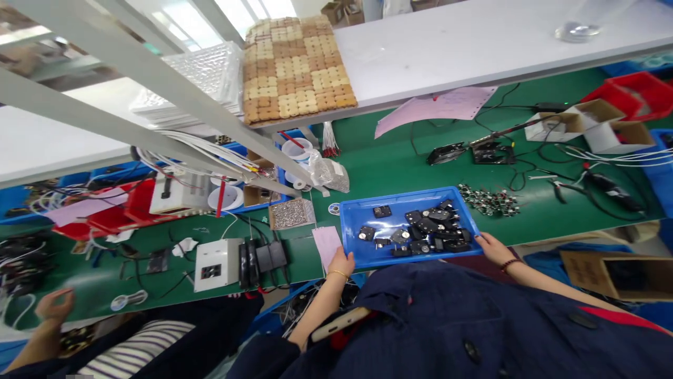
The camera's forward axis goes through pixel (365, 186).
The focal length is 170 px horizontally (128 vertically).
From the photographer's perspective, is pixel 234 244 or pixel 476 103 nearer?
pixel 476 103

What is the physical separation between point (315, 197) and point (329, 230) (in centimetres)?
19.4

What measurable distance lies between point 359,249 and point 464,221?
388 millimetres

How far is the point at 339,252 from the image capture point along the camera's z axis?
53.5 centimetres

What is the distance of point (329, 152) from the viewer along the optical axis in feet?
2.55

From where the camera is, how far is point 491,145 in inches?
26.22

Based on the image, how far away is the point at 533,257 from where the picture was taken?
3.831 ft

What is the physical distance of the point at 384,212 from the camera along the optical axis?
65.0cm

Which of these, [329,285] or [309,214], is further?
[309,214]

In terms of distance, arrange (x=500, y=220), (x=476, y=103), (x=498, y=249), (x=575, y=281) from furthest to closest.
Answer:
1. (x=575, y=281)
2. (x=500, y=220)
3. (x=498, y=249)
4. (x=476, y=103)

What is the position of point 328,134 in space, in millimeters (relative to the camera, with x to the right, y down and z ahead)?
(-178, -330, 806)

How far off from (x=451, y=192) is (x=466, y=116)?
0.35 m

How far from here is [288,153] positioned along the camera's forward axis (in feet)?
2.45

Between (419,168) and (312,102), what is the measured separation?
572mm

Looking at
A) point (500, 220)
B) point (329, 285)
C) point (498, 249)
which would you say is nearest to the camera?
point (329, 285)

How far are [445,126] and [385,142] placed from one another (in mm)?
283

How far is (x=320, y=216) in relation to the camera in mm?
697

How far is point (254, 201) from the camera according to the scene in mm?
741

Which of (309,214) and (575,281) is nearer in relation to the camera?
(309,214)

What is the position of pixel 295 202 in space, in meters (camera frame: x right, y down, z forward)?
(-0.270, 0.083, 0.653)

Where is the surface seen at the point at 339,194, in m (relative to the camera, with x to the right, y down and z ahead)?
(-0.117, 0.047, 0.753)

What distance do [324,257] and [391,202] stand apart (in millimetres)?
371

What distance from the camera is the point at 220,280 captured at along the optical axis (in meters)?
0.58
